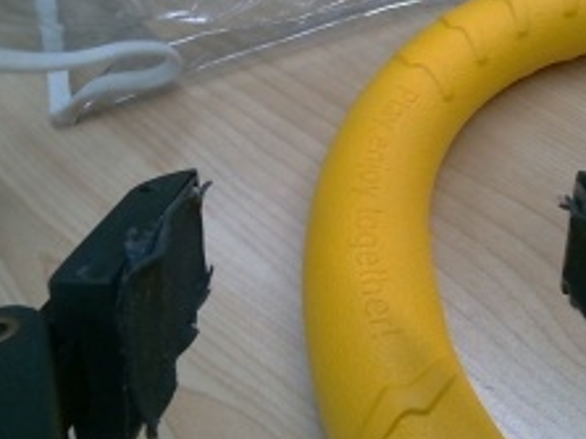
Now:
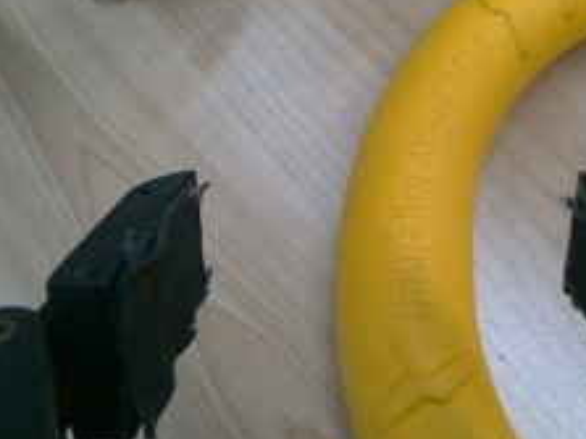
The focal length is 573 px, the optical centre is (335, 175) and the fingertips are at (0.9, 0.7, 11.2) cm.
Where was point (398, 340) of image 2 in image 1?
[370, 358]
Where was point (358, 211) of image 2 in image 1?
[316, 250]
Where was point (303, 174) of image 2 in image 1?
[264, 246]
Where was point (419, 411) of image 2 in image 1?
[402, 426]
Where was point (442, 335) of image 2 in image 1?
[413, 348]
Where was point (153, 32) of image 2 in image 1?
[111, 146]
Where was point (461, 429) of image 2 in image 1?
[448, 438]
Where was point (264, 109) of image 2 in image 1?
[220, 195]
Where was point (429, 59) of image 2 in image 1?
[363, 111]
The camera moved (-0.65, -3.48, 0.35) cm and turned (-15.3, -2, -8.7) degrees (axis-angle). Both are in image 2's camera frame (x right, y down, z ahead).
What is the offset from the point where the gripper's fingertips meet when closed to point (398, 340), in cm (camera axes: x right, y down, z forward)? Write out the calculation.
In image 1: (370, 358)
Lens distortion: small
Corrected for the turn = (370, 358) rotated by (15.3, 2, 8.7) degrees = (372, 204)
Shift in y = 204 − 340 = -136 px
Pixels from centre = 204 − 175 = 29 px
Depth = (focal length × move down − pixels from centre × move ahead) ÷ shift = (573 × (-3.48) − 29 × 0.35) ÷ (-136) = (-1994.04 − 10.15) ÷ (-136) = -2004.19 ÷ (-136) = 14.7 cm
Right of the camera = (x − centre x) × depth ÷ focal length = (398 − 335) × 14.7 ÷ 573 = 1.6 cm
Down from the camera = (y − centre y) × depth ÷ focal length = (340 − 175) × 14.7 ÷ 573 = 4.2 cm
From the fingertips = (right, down, depth) − fingertips = (1.6, 4.2, 14.7) − (0.9, 0.7, 11.2) = (0.7, 3.5, 3.5) cm
Between the fingers? no
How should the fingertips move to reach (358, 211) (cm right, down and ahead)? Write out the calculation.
In image 1: (316, 250)
Lens distortion: small
Corrected for the turn = (316, 250) rotated by (15.3, 2, 8.7) degrees = (337, 94)
Shift in y = 94 − 211 = -117 px
Pixels from centre = 94 − 175 = -81 px
Depth = (focal length × move down − pixels from centre × move ahead) ÷ shift = (573 × (-3.48) − (-81) × 0.35) ÷ (-117) = (-1994.04 − (-28.35)) ÷ (-117) = -1965.69 ÷ (-117) = 16.8 cm
Right of the camera = (x − centre x) × depth ÷ focal length = (358 − 335) × 16.8 ÷ 573 = 0.7 cm
Down from the camera = (y − centre y) × depth ÷ focal length = (211 − 175) × 16.8 ÷ 573 = 1.1 cm
From the fingertips = (right, down, depth) − fingertips = (0.7, 1.1, 16.8) − (0.9, 0.7, 11.2) = (-0.2, 0.4, 5.6) cm
Between the fingers? no
